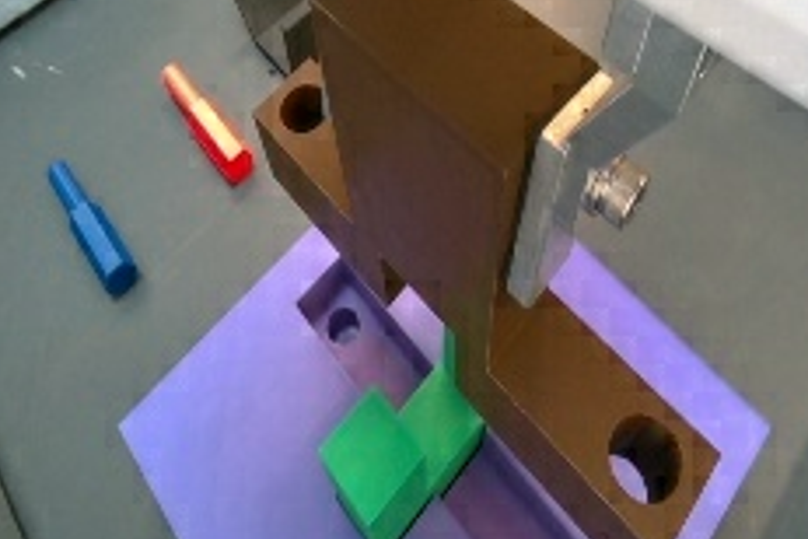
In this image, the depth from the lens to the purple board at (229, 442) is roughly 0.272 metres.
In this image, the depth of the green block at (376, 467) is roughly 0.210 metres.
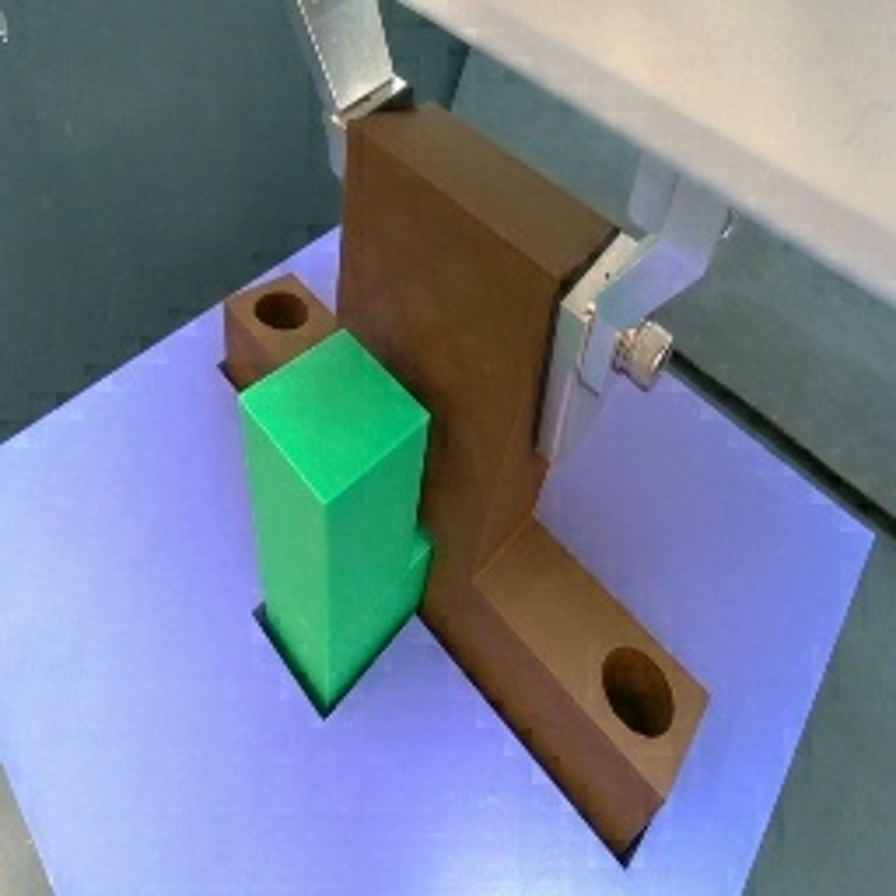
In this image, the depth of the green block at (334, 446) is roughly 0.111 metres.
